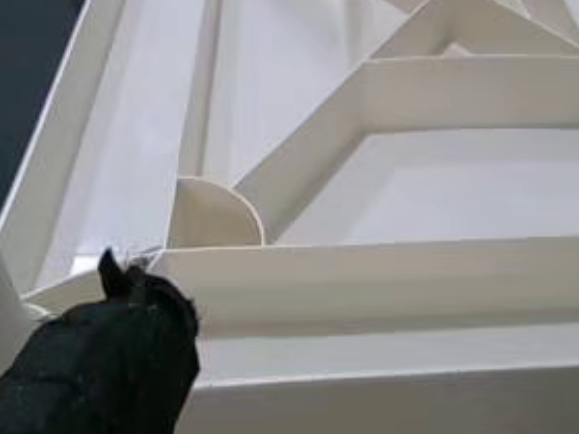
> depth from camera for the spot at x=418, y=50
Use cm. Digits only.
35
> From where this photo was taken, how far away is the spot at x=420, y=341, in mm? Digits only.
236
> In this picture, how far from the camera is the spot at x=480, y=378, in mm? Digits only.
200
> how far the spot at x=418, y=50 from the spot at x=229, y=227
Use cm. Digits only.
14
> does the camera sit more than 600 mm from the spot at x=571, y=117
no
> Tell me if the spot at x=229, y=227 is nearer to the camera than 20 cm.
no
